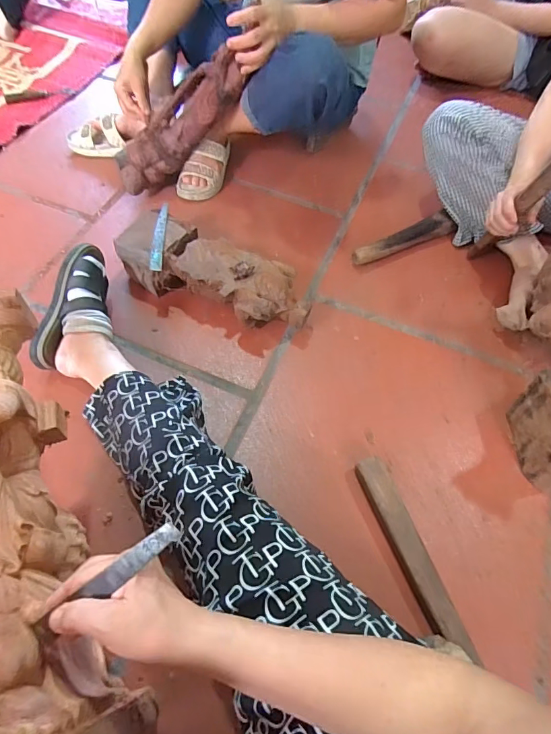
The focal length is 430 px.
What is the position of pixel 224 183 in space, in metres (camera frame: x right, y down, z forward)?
(-0.123, -0.444, 1.040)

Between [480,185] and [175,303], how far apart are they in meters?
0.655

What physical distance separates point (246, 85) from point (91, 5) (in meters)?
1.076

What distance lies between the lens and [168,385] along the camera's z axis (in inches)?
29.82

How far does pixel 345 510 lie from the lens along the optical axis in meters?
0.665

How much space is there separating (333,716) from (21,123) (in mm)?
1371

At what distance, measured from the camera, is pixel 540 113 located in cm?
81.9

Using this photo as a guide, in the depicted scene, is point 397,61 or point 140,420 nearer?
point 140,420

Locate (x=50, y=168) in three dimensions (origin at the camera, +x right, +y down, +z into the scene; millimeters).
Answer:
(-535, -473, 1020)

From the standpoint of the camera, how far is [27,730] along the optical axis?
10.71 inches

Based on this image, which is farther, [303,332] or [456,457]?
[303,332]

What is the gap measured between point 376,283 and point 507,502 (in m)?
0.467

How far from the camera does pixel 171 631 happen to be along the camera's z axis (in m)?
0.303

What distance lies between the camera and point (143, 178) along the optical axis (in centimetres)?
95.6

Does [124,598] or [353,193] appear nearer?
[124,598]

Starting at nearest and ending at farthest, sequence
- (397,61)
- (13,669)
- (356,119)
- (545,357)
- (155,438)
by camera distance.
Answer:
(13,669)
(155,438)
(545,357)
(356,119)
(397,61)

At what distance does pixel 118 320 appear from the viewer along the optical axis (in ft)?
2.728

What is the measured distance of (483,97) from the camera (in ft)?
4.233

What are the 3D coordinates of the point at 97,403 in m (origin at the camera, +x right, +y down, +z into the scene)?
(-0.287, 0.059, 0.691)

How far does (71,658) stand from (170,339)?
545mm

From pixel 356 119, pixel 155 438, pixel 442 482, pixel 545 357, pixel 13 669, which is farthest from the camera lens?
pixel 356 119

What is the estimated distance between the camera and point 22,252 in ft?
3.007

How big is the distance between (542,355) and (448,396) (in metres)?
0.226
